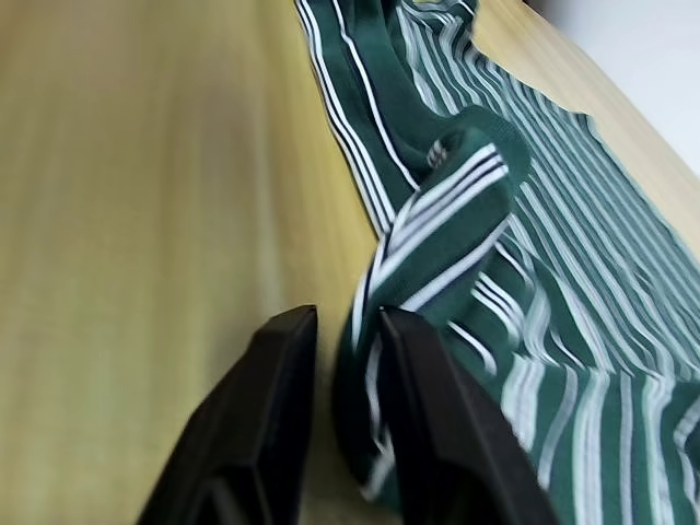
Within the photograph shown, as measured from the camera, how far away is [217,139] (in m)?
0.134

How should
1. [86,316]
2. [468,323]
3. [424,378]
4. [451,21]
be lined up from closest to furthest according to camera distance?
1. [424,378]
2. [86,316]
3. [468,323]
4. [451,21]

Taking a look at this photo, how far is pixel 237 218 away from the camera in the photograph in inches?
4.75

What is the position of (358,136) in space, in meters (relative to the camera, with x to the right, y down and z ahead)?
(0.004, -0.071, 0.162)

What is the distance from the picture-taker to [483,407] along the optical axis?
2.41 inches

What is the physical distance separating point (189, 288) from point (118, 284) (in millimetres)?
18

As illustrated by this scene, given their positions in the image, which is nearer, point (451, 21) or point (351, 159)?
point (351, 159)

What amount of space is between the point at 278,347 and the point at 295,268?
0.167 ft

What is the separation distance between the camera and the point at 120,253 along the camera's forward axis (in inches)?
3.89

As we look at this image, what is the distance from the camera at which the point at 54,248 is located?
0.092 meters

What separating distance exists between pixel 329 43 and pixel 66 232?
0.182 m

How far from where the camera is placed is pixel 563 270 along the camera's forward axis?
18.7 centimetres

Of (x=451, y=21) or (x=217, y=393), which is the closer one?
(x=217, y=393)

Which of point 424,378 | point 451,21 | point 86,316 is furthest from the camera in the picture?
point 451,21

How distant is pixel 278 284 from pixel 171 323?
34 mm

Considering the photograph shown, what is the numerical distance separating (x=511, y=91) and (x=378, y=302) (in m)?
0.330

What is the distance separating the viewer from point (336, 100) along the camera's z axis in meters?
0.171

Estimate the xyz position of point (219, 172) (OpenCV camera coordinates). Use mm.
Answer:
(-50, -42, 127)

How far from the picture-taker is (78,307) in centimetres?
8.8

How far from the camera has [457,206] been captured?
0.358ft

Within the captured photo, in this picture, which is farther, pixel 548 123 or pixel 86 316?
pixel 548 123

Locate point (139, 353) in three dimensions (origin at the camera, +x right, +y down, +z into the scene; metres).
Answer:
(-0.056, 0.019, 0.088)

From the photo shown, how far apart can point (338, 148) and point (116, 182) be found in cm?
9.1
